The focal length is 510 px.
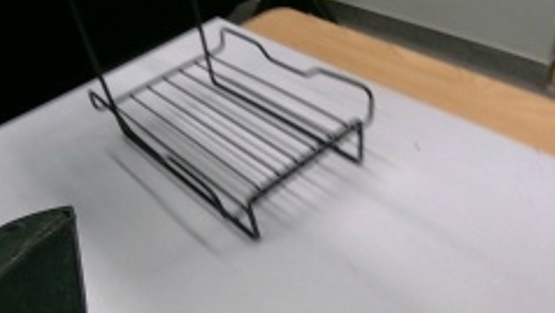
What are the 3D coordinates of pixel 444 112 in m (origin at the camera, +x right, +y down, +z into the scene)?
(0.142, -0.037, 0.432)

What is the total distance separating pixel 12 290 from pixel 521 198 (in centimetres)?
34.4

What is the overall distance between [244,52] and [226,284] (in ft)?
1.012

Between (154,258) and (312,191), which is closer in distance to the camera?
(154,258)

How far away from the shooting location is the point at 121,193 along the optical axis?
1.334 feet

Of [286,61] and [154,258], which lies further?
[286,61]

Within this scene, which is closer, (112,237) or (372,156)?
(112,237)

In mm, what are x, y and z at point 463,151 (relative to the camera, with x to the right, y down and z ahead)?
(144, -3, 391)

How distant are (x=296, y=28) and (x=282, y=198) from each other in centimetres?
30.8

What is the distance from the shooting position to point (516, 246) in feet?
1.036

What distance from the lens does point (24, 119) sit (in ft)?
1.685

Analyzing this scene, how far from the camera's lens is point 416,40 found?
167.6 centimetres

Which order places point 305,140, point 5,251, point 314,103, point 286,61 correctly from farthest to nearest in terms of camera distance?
point 286,61, point 314,103, point 305,140, point 5,251

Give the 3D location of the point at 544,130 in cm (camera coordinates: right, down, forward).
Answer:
(22.4, -2.1, 42.2)

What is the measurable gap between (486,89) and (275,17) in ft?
0.955

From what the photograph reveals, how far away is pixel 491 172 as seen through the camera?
37.0cm

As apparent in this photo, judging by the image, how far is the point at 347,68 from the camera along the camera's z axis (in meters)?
0.540

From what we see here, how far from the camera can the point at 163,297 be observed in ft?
1.055

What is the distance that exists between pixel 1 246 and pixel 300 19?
603 millimetres

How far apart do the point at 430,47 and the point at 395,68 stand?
1.204 m

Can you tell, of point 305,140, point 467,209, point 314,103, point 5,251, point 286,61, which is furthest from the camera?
point 286,61

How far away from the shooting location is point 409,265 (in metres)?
0.315

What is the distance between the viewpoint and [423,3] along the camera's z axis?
1611 millimetres
